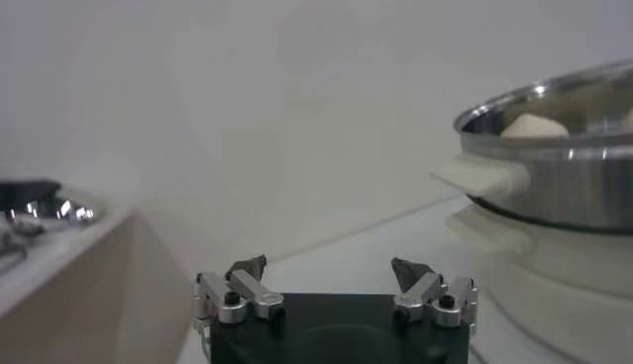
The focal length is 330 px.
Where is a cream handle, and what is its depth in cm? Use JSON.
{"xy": [482, 176], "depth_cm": 27.3}
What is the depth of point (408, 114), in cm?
62.4
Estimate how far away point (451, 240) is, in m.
0.538
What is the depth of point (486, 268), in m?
0.452
